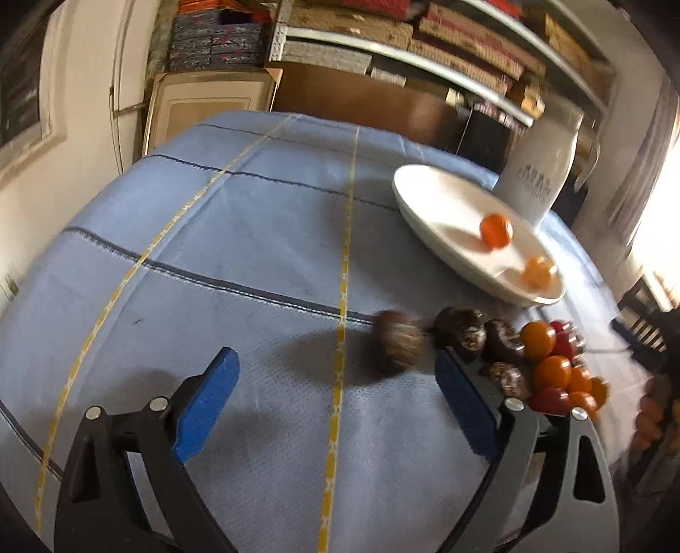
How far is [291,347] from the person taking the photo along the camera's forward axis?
0.149 m

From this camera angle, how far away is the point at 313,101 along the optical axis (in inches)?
37.62

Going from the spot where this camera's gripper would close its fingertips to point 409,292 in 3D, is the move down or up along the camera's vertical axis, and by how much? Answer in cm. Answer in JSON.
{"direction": "up", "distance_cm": 2.5}

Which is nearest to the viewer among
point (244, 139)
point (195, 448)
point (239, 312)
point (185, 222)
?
point (195, 448)

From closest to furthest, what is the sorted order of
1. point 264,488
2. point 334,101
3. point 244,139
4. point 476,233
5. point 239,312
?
point 264,488 → point 239,312 → point 476,233 → point 244,139 → point 334,101

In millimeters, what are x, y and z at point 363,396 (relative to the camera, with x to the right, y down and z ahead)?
(15, 66, 137)

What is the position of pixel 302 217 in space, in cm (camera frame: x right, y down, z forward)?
(-3.2, -6.0, 24.3)

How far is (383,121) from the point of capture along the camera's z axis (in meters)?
1.017

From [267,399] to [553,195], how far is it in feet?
1.982

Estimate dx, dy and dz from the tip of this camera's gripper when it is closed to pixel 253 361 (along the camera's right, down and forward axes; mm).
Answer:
(-46, 11, 6)

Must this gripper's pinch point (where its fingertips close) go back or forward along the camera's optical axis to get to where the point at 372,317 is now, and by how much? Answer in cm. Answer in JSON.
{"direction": "forward", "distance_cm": 4.9}

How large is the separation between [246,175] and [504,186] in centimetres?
50.0

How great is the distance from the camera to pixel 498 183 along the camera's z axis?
1.536 ft

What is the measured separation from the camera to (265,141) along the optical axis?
36.6 cm

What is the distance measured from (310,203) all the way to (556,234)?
23.46 inches

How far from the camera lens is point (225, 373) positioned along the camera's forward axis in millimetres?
94

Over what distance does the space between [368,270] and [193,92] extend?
49.14 inches

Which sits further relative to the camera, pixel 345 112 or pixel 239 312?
pixel 345 112

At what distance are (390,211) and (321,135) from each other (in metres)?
0.275

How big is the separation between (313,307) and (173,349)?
0.094 m

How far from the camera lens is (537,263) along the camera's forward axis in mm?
237

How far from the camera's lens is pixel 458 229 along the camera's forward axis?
0.295 metres

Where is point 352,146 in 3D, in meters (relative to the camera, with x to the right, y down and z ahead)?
(0.030, -0.247, 0.441)

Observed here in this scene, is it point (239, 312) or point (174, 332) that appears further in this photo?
point (239, 312)

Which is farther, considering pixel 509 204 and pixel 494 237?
pixel 509 204

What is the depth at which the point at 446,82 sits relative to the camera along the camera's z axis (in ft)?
3.007

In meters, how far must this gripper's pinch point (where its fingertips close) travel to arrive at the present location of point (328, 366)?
0.022
